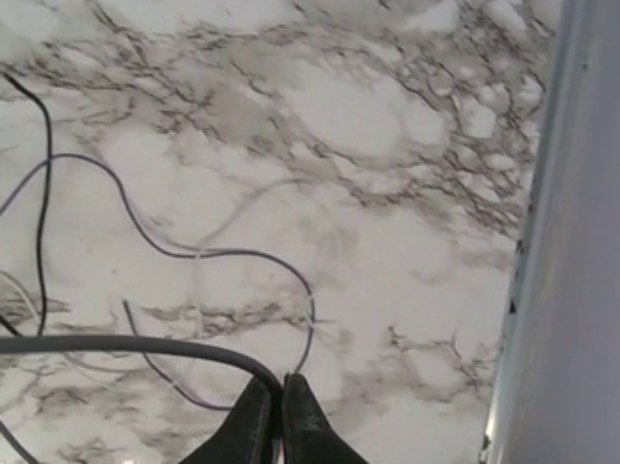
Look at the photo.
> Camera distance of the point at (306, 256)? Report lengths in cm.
42.8 cm from the camera.
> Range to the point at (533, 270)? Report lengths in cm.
52.1 cm or so.
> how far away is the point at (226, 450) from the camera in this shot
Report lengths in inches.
Looks like 3.8 in.
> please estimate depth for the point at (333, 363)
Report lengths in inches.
Depth: 17.5 in.
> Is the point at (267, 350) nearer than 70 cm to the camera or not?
yes
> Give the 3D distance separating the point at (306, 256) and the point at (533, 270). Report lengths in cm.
My estimate is 19.2 cm.
